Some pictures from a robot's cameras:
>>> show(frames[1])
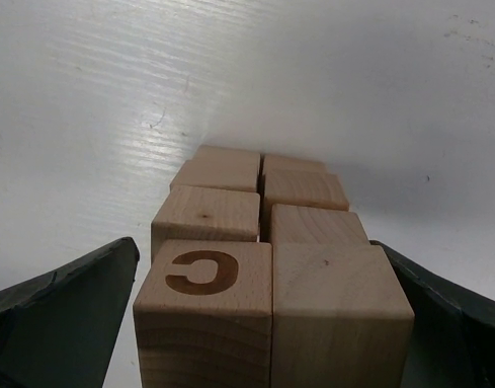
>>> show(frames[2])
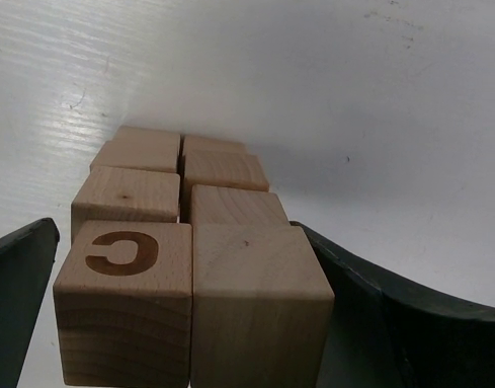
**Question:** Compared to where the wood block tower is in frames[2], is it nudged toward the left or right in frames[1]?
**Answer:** right

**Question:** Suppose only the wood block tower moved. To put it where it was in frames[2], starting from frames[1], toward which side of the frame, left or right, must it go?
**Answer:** left

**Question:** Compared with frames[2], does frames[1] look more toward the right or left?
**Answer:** left

